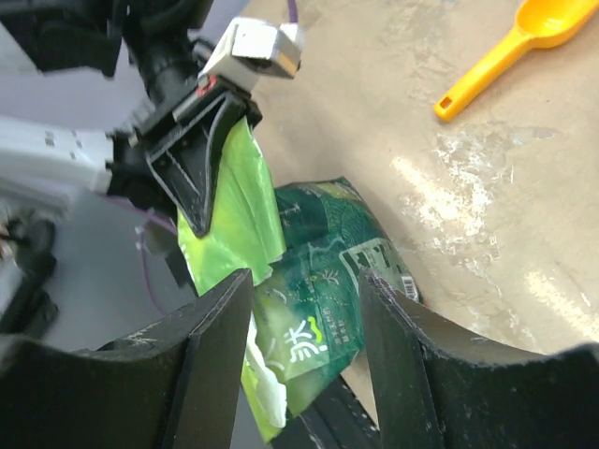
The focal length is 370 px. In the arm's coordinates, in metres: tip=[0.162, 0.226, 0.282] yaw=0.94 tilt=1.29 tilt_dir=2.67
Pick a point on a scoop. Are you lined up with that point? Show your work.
Scoop: at (510, 42)
Where the gripper would land, going straight down: (435, 332)
Gap right in the picture ~ 0.119 m
Gap up in the picture ~ 0.280 m
Picture right, in the arm's axes = (cos(yaw), sin(yaw)) = (cos(0.94), sin(0.94)) = (0.590, 0.808)
Picture up, in the arm's axes = (-sin(yaw), cos(yaw)) = (-0.808, 0.590)
Move = gap right * picture right + gap up * picture up = 0.119 * (0.590, 0.808) + 0.280 * (-0.808, 0.590) = (-0.156, 0.261) m
New position = tip + move = (0.162, 0.226) + (-0.156, 0.261) = (0.006, 0.487) m
Length of the move = sqrt((-0.156)**2 + 0.261**2) = 0.304 m
Lined up (within 0.02 m)? 0.304 >= 0.02, so no
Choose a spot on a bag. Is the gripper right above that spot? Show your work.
Bag: at (328, 271)
Where the gripper would land, going straight down: (435, 332)
Gap right in the picture ~ -0.059 m
Gap up in the picture ~ 0.041 m
Picture right, in the arm's axes = (cos(yaw), sin(yaw)) = (cos(0.94), sin(0.94)) = (0.590, 0.808)
Picture up, in the arm's axes = (-sin(yaw), cos(yaw)) = (-0.808, 0.590)
Move = gap right * picture right + gap up * picture up = -0.059 * (0.590, 0.808) + 0.041 * (-0.808, 0.590) = (-0.068, -0.023) m
New position = tip + move = (0.162, 0.226) + (-0.068, -0.023) = (0.094, 0.203) m
Length of the move = sqrt((-0.068)**2 + (-0.023)**2) = 0.072 m
Lined up (within 0.02 m)? 0.072 >= 0.02, so no
